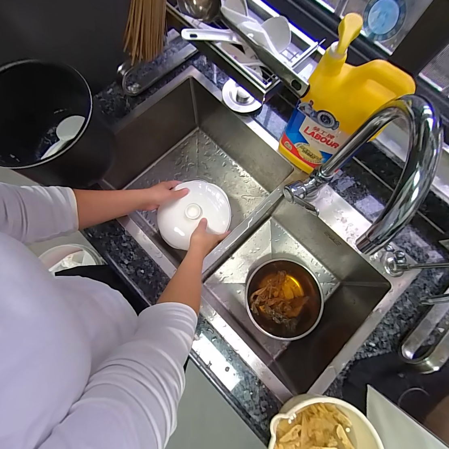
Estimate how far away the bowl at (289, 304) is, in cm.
65.2
